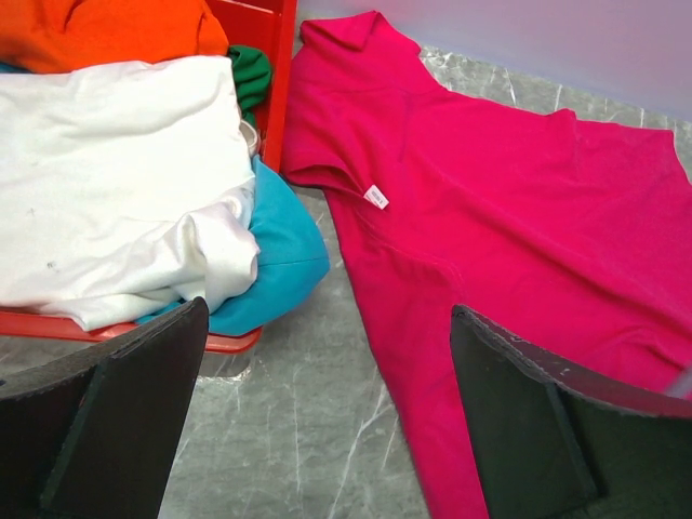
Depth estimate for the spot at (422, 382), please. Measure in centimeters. Maybe 38.6 centimeters.
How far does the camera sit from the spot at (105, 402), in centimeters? Somewhere near 8.7 centimeters.
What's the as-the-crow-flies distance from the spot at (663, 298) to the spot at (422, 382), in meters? Roughly 0.328 meters in a straight line.
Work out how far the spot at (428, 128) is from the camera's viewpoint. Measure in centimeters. It's about 50.4 centimeters away.
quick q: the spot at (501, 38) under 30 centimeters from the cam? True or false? False
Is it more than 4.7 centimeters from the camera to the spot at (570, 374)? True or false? True
